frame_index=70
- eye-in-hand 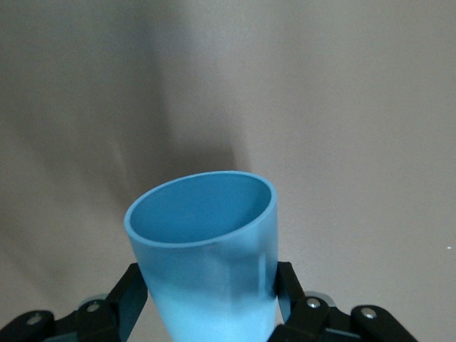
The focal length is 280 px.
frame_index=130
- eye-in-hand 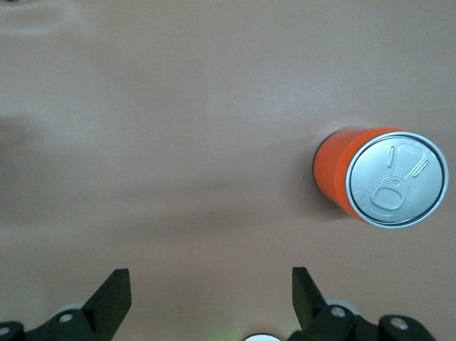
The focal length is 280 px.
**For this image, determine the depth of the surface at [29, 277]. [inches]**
30.1 inches

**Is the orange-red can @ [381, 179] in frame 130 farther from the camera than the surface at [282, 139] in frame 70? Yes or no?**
yes

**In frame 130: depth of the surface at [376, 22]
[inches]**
23.6 inches

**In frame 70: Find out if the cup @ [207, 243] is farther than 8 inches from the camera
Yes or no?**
no

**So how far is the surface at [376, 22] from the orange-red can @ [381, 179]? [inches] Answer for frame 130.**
15.0 inches

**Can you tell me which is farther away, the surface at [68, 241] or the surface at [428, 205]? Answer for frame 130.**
the surface at [68, 241]

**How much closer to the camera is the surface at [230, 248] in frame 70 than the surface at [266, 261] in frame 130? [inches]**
23.2 inches

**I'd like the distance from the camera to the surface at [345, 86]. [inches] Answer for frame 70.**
7.9 inches

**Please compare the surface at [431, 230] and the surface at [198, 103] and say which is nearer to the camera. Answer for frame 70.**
the surface at [198, 103]

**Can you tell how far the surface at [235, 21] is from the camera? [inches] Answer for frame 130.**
24.6 inches

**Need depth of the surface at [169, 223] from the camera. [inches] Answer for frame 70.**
6.6 inches

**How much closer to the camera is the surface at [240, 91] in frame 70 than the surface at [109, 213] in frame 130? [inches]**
20.6 inches

